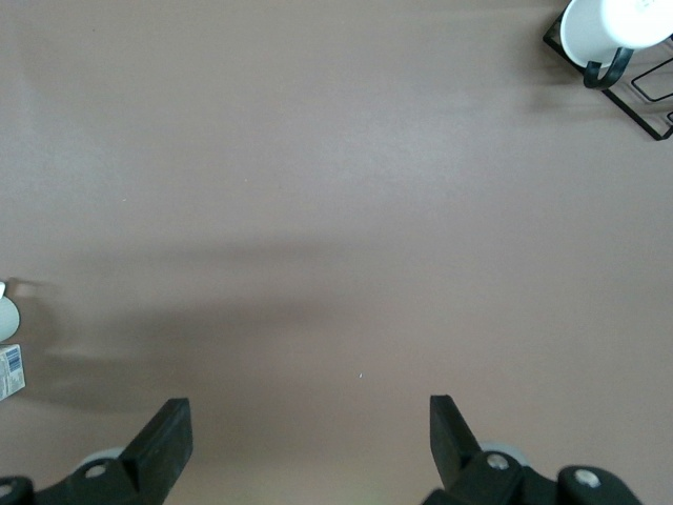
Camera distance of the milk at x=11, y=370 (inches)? 23.4 inches.
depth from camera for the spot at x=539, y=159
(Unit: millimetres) I'd say 578 millimetres.
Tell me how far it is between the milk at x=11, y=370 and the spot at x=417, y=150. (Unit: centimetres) 67.5 centimetres
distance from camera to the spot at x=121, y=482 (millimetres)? It's 100 millimetres away.
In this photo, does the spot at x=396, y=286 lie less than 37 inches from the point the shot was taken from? Yes.
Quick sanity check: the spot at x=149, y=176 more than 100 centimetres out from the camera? No.
